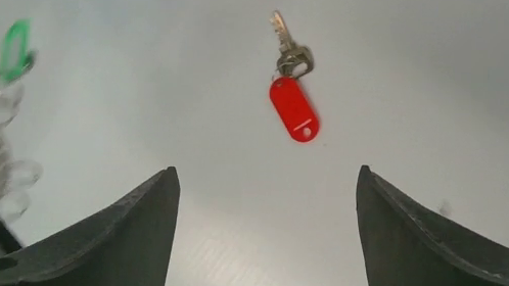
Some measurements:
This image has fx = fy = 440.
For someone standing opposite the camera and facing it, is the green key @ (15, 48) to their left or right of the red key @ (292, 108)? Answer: right
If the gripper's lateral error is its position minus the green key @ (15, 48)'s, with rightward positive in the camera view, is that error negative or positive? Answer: positive
